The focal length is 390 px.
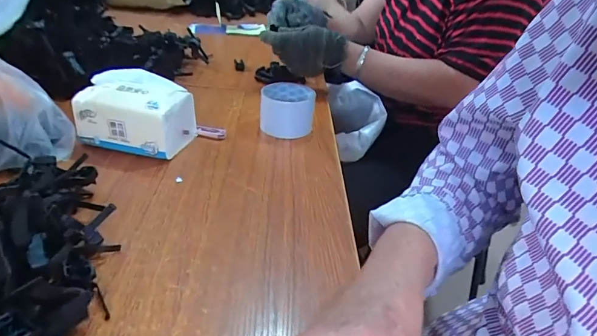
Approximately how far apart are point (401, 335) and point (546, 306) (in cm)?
8.9

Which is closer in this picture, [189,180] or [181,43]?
[189,180]

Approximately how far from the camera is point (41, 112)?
1.578 feet

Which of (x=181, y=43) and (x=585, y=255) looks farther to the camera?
(x=181, y=43)

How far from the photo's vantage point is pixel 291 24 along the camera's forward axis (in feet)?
2.40

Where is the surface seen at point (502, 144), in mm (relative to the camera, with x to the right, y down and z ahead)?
(167, -19, 324)

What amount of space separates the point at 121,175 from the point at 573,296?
45.9 cm

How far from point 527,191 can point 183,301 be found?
0.27 metres

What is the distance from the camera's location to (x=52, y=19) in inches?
27.88

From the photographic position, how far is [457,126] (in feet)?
1.11

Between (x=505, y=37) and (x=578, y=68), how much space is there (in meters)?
0.50

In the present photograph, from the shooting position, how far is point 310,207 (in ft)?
1.50

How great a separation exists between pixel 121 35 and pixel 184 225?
1.793 feet

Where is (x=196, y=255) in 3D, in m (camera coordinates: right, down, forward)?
(-0.099, 0.085, 0.383)

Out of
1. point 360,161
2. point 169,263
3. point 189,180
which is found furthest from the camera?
point 360,161

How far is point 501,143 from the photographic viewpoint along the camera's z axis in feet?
1.06

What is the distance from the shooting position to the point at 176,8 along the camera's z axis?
4.303 feet

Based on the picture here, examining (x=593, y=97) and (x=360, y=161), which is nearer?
(x=593, y=97)

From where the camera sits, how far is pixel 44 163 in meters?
0.42

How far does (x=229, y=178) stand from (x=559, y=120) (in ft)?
1.17

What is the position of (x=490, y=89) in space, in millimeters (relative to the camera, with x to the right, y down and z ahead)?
(142, -58, 292)

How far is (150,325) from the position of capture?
31.4 cm

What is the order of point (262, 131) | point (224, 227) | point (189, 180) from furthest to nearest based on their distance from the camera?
1. point (262, 131)
2. point (189, 180)
3. point (224, 227)
